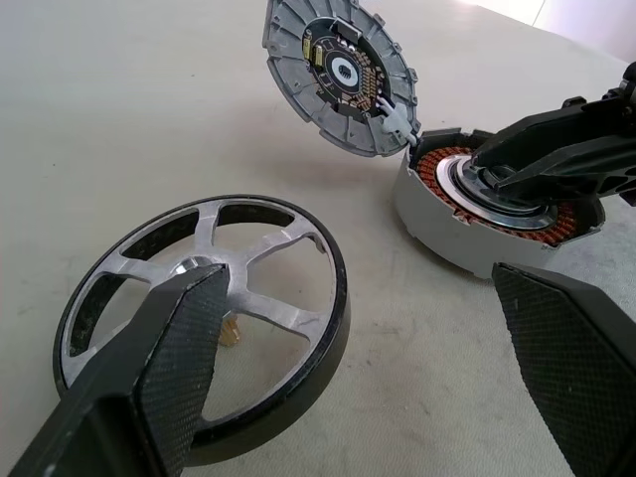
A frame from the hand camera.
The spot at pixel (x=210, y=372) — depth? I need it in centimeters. 8.8 centimeters
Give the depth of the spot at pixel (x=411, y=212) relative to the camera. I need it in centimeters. 17.8 centimeters
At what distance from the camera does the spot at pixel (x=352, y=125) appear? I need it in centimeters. 17.6 centimeters
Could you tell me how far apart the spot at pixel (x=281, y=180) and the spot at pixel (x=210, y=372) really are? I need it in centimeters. 13.3 centimeters
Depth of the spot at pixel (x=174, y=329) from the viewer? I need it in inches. 2.7 inches
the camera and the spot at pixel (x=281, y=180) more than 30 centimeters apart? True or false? False
